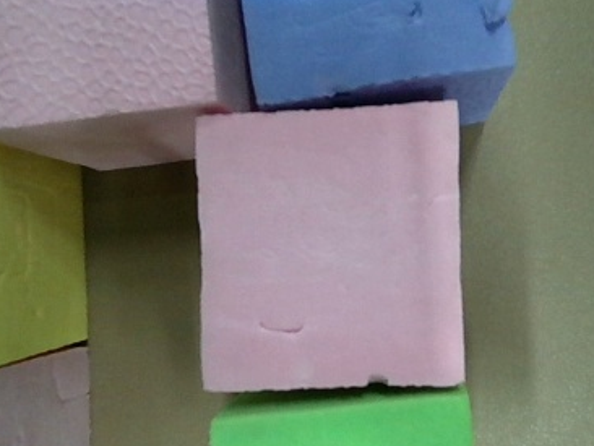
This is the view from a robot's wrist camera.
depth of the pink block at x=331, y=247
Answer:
141 millimeters.
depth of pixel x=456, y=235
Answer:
138 millimeters.
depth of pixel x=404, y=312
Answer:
137 millimeters.
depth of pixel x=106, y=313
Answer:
214 millimeters.
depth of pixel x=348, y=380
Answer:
139 millimeters.
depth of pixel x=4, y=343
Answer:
174 millimeters.
